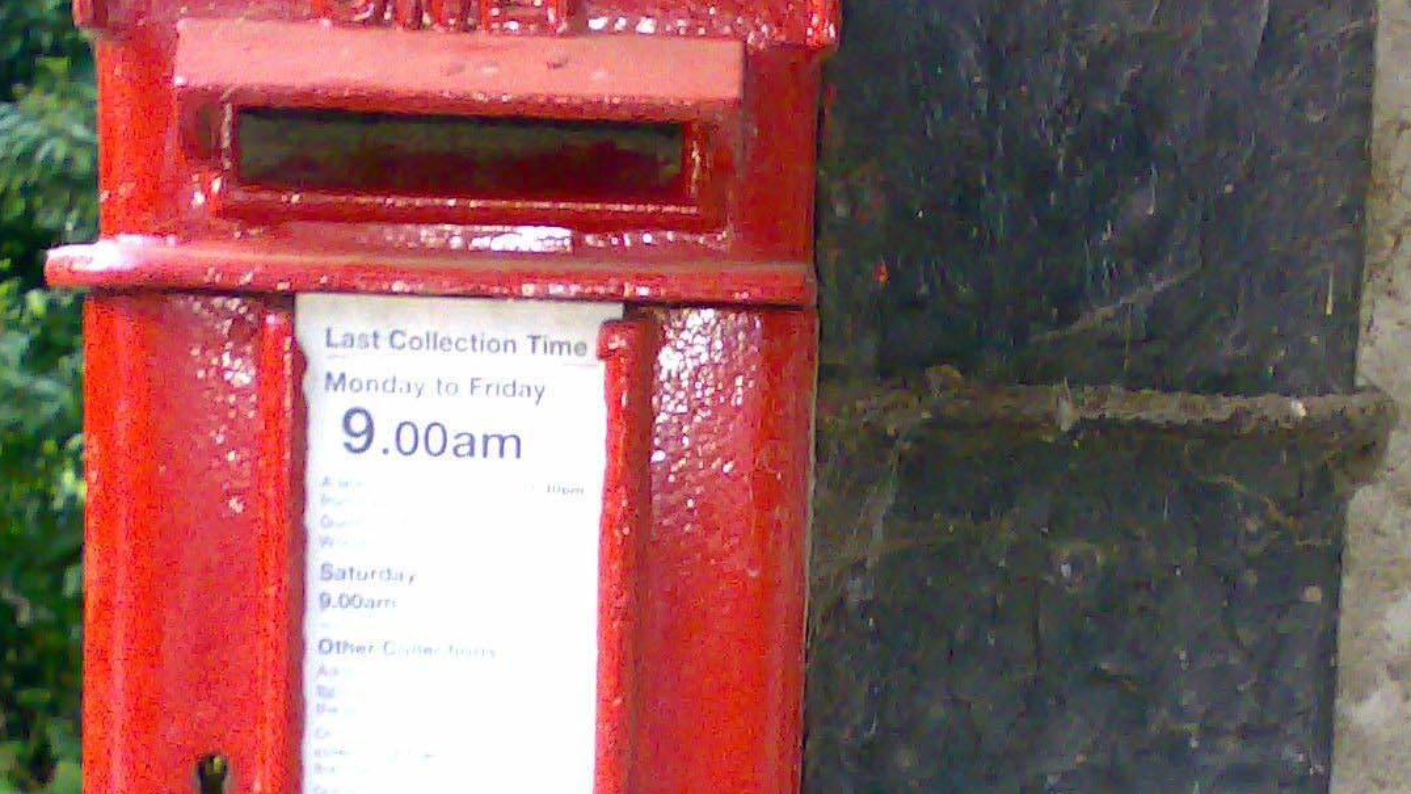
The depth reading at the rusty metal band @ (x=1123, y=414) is 812 millimeters.
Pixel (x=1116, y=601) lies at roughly 824 millimeters from the camera.
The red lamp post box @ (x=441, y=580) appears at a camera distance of 791 millimeters.
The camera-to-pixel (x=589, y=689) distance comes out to 793 millimeters.
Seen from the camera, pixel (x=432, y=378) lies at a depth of 781 millimeters.
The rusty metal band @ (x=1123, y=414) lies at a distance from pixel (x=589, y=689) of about 168 millimeters.
